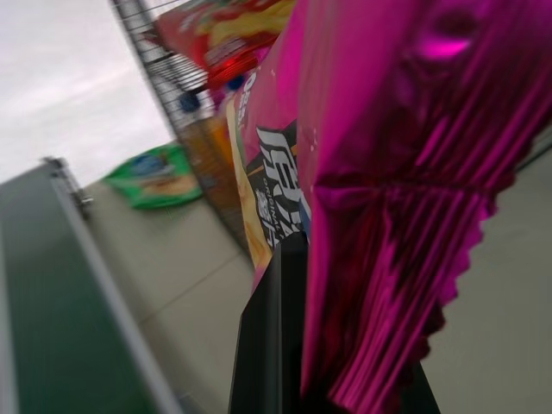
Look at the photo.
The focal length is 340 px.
- the point at x=491, y=92 vs the point at x=202, y=276 farther: point at x=202, y=276
- camera range to the point at x=292, y=208 (centimetres): 10
- lens-to-point at x=141, y=166 distance (centimetres): 58
- closer one (the point at x=172, y=31, the point at x=456, y=237): point at x=456, y=237
- 3D dist the point at x=456, y=237 to the point at x=191, y=53 (centimetres): 30
